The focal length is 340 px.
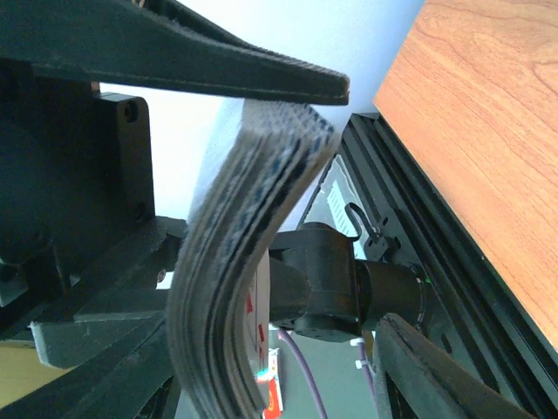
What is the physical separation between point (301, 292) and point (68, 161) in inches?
3.39

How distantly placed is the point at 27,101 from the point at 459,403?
0.11m

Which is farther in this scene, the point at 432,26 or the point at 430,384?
the point at 432,26

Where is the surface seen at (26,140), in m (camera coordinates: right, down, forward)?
(-0.062, -0.017, 0.082)

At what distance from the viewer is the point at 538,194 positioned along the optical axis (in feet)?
0.74

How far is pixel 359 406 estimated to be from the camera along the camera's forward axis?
0.37 m

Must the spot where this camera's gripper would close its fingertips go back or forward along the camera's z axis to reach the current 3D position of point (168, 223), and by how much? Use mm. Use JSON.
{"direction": "forward", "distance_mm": 42}

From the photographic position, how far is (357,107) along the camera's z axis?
1.704 ft

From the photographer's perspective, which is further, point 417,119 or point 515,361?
point 417,119

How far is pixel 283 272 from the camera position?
0.419ft

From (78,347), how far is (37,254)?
29 millimetres

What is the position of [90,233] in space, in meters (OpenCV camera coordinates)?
(-0.061, 0.008, 0.109)

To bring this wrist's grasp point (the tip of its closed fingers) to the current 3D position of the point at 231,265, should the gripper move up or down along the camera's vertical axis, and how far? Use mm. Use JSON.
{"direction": "up", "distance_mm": 26}

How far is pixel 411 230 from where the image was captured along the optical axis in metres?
0.35

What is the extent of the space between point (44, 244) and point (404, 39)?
44.4 cm

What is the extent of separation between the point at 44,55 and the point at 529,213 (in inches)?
10.77

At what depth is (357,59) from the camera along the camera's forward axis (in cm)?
47.0

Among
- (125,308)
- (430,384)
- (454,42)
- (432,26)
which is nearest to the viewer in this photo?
(430,384)

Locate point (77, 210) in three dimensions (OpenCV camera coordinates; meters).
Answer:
(-0.061, 0.001, 0.102)

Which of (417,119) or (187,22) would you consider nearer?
(187,22)

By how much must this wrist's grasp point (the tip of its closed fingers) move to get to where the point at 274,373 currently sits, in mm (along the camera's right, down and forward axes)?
(-11, 271, 536)

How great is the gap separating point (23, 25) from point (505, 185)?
28.6 centimetres

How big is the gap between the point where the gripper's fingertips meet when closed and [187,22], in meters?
0.09

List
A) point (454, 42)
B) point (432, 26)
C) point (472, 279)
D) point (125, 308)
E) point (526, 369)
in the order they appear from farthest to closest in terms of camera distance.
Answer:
point (432, 26) > point (454, 42) > point (472, 279) > point (526, 369) > point (125, 308)

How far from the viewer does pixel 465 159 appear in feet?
0.96

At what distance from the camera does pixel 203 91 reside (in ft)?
0.23

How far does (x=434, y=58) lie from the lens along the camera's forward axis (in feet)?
1.16
